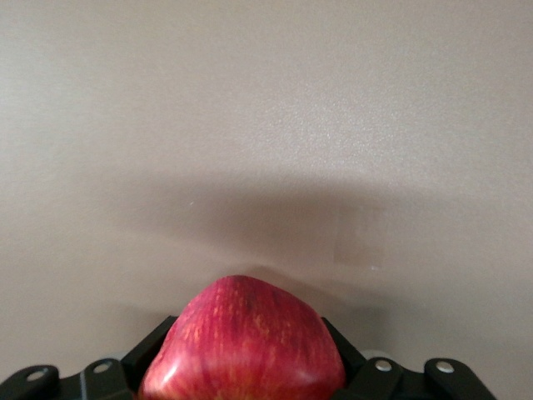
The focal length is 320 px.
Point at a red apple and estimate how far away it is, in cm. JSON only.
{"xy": [246, 341], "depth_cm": 8.8}
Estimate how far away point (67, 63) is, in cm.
16.2
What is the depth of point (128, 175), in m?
0.164
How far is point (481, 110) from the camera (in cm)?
14.1
